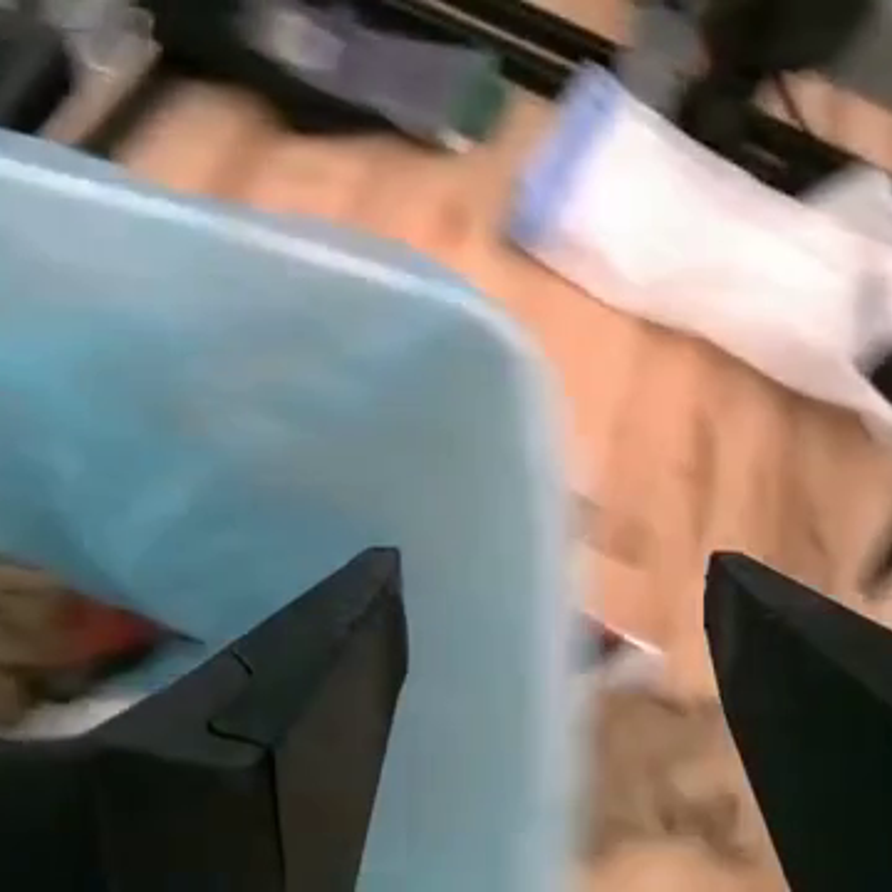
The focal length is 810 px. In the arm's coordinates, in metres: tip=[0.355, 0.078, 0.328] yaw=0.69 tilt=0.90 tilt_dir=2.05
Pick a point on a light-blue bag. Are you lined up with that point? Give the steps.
Light-blue bag: pixel (68, 372)
Spot straight below the gripper: (342, 825)
Offset right in the image ≈ -0.098 m
Offset up in the image ≈ 0.079 m
Image right, in the arm's axes = (cos(yaw), sin(yaw)) = (cos(0.69), sin(0.69)) = (0.771, 0.637)
Image up, in the arm's axes = (-sin(yaw), cos(yaw)) = (-0.637, 0.771)
Move = offset right × image right + offset up × image up = -0.098 × (0.771, 0.637) + 0.079 × (-0.637, 0.771) = (-0.126, -0.002) m
New position = tip + move = (0.355, 0.078) + (-0.126, -0.002) = (0.229, 0.076) m
Length of the move = √((-0.126)² + (-0.002)²) = 0.126 m
Lined up (within 0.02 m)? 0.126 ≥ 0.02, so no
